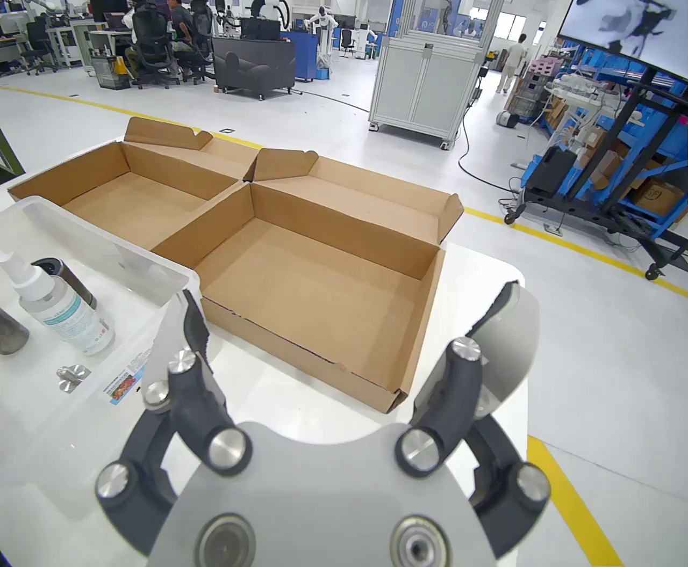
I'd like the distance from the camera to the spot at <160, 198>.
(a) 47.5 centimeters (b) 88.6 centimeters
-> a
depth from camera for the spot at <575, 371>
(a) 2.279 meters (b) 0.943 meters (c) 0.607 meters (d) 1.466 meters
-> b
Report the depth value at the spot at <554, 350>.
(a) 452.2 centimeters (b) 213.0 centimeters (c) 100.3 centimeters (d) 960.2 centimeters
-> c
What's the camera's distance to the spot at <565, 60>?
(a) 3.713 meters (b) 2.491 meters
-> b
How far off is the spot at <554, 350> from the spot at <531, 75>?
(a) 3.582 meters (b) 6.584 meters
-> a
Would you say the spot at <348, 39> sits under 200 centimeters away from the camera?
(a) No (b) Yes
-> a
